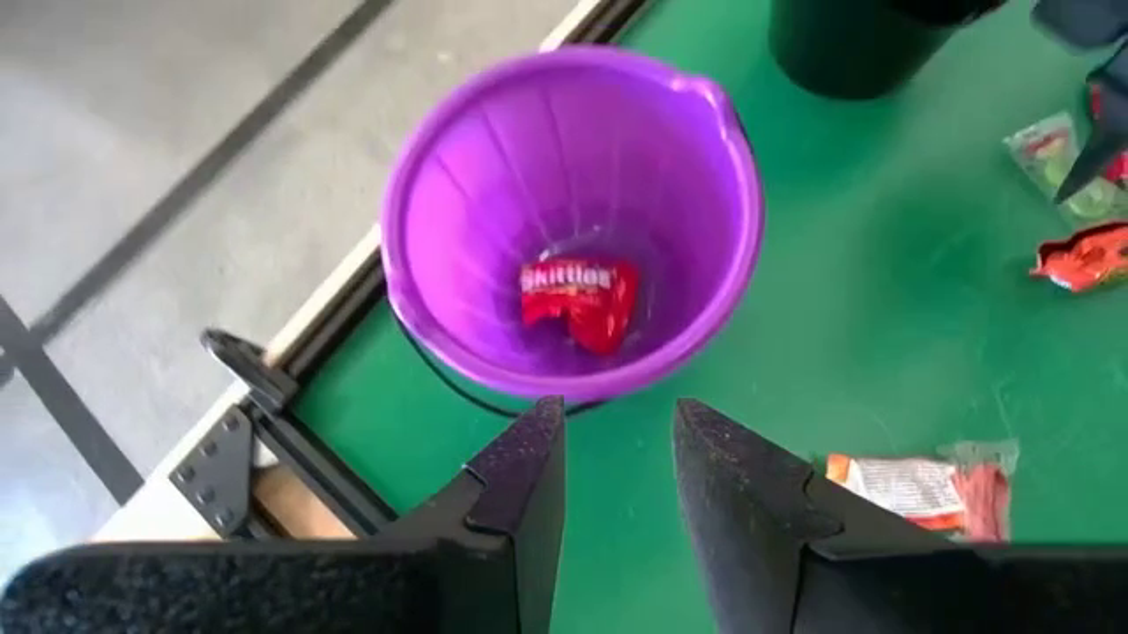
**Which side of the frame, left or right, is free of the black cup?**
Left

**Supposing the image were spun a quarter turn four times, would the red pack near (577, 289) lie to the left or right of the black cup?**
Left

